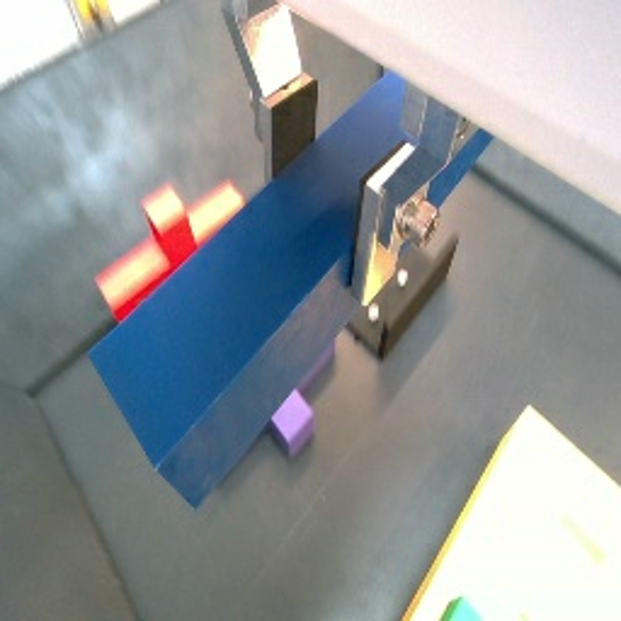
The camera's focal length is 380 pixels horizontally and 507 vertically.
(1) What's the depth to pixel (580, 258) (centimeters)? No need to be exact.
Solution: Close to 45 centimeters.
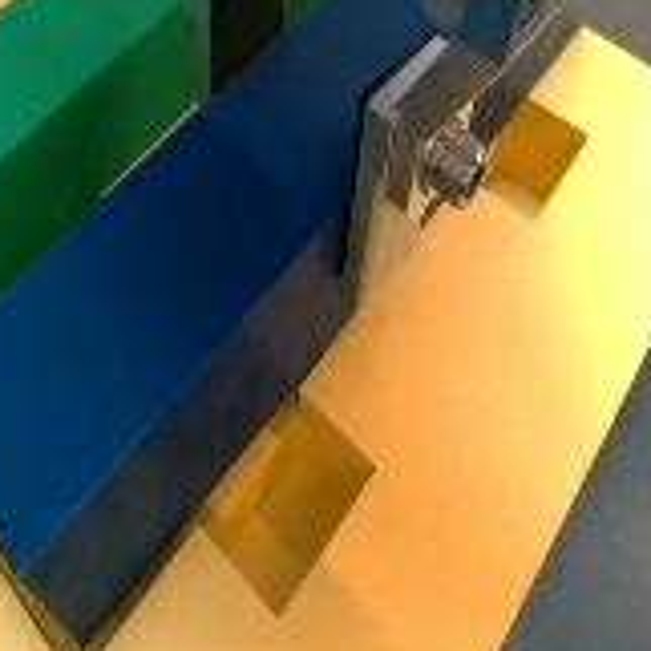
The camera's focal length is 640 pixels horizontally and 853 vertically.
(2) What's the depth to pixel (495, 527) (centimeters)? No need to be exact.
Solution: Close to 14 centimeters.
